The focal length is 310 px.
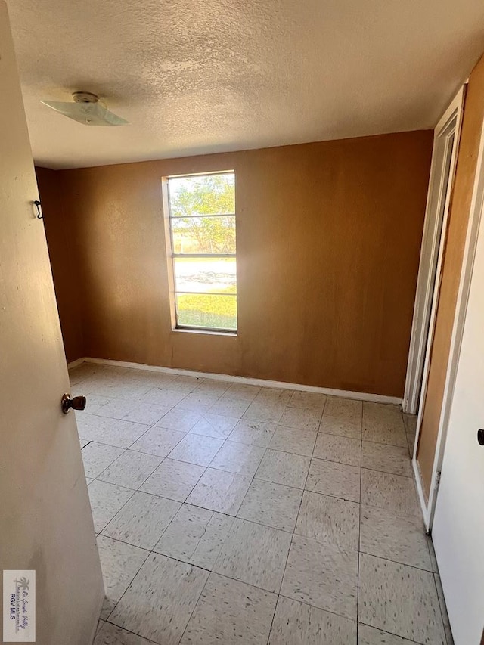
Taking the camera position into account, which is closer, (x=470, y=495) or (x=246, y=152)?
(x=470, y=495)

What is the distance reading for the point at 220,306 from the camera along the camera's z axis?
3404 millimetres

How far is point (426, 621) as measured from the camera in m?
1.26

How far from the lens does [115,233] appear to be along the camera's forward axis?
3.53m

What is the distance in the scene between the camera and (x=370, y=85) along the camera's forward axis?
65.5 inches

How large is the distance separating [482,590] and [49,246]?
4.27 m

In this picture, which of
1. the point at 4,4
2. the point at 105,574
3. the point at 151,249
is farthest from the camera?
the point at 151,249

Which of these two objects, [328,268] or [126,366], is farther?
[126,366]

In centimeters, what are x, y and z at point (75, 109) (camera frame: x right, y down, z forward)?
(-86, -110, 162)

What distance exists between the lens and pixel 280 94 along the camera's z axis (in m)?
1.75

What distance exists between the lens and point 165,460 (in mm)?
2248

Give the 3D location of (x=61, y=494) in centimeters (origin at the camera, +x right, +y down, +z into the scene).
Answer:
(-61, 58, 106)

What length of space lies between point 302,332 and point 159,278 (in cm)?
166

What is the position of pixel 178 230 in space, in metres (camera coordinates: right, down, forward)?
(-0.69, -0.99, 3.37)

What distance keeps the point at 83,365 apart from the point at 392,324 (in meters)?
3.66

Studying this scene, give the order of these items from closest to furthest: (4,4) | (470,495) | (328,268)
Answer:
(4,4)
(470,495)
(328,268)

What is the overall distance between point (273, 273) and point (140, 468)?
1.98 metres

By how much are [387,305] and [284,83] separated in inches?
74.7

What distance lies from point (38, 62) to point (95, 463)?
2.32 meters

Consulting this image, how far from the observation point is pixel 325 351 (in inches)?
119

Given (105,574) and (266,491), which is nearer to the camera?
(105,574)

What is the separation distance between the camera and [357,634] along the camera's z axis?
1226 mm

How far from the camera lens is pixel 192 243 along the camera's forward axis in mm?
3348
